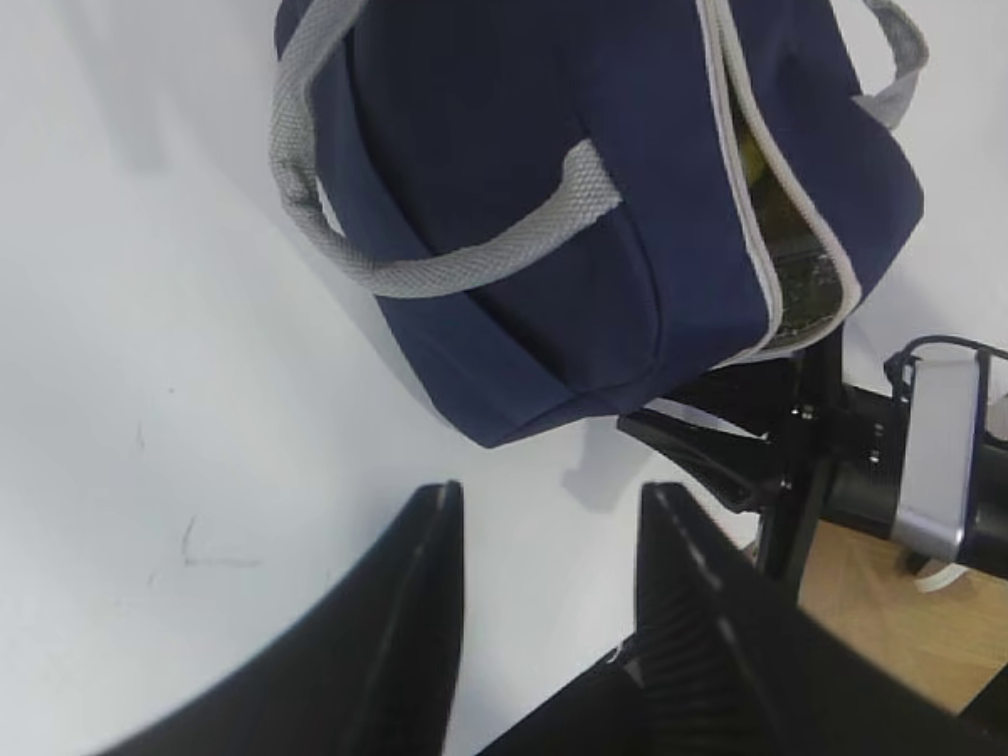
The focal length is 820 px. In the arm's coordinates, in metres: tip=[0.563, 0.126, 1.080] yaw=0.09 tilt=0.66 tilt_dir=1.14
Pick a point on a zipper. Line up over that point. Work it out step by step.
Zipper: at (726, 63)
Going straight down, the gripper lands at: (317, 511)
Gap right in the image ≈ 0.099 m
Gap up in the image ≈ 0.148 m
Image right, in the arm's axes = (cos(yaw), sin(yaw)) = (cos(0.09), sin(0.09)) = (0.996, 0.090)
Image up, in the arm's axes = (-sin(yaw), cos(yaw)) = (-0.090, 0.996)
Move = gap right × image right + gap up × image up = 0.099 × (0.996, 0.090) + 0.148 × (-0.090, 0.996) = (0.085, 0.156) m
Target = tip + move = (0.563, 0.126) + (0.085, 0.156) = (0.648, 0.282) m
Length of the move = √(0.085² + 0.156²) = 0.178 m
Lined up to begin with (within 0.02 m)? 0.178 ≥ 0.02, so no
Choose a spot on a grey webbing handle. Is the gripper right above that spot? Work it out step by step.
Grey webbing handle: at (588, 194)
Going straight down, the gripper lands at: (317, 511)
Gap right in the image ≈ 0.041 m
Gap up in the image ≈ 0.090 m
Image right, in the arm's axes = (cos(yaw), sin(yaw)) = (cos(0.09), sin(0.09)) = (0.996, 0.090)
Image up, in the arm's axes = (-sin(yaw), cos(yaw)) = (-0.090, 0.996)
Move = gap right × image right + gap up × image up = 0.041 × (0.996, 0.090) + 0.090 × (-0.090, 0.996) = (0.033, 0.093) m
Target = tip + move = (0.563, 0.126) + (0.033, 0.093) = (0.596, 0.219) m
Length of the move = √(0.033² + 0.093²) = 0.099 m
Lined up (within 0.02 m)? 0.099 ≥ 0.02, so no
